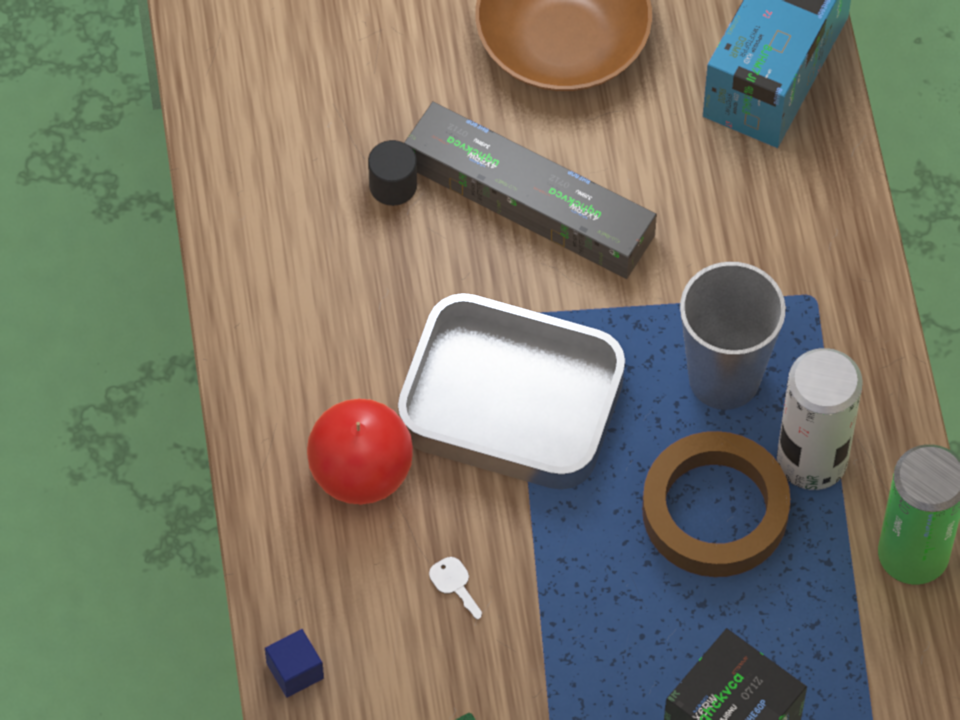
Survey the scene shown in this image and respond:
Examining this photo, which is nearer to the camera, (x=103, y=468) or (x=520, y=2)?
(x=520, y=2)

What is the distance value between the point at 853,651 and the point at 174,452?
3.098 feet

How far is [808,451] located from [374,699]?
364 millimetres

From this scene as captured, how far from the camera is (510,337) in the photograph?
2.983 metres

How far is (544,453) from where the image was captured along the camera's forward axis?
9.637 feet

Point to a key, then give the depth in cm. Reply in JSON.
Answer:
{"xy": [454, 582], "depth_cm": 289.0}

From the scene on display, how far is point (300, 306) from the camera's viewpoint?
118.15 inches

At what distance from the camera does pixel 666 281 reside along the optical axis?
3011 millimetres

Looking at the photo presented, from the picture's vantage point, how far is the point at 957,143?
377.3cm

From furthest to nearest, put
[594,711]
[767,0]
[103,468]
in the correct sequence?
[103,468] → [767,0] → [594,711]

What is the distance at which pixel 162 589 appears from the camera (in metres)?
3.556

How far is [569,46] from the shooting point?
10.185ft

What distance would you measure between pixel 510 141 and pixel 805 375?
1.133 feet

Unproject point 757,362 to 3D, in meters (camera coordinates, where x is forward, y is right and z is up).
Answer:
(2.883, 0.204, -0.002)

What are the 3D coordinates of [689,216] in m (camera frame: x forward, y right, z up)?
(3.037, 0.162, 0.111)

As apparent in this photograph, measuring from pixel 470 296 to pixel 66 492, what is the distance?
750mm

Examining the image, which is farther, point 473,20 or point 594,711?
point 473,20

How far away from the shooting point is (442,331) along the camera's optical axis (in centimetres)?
298.5
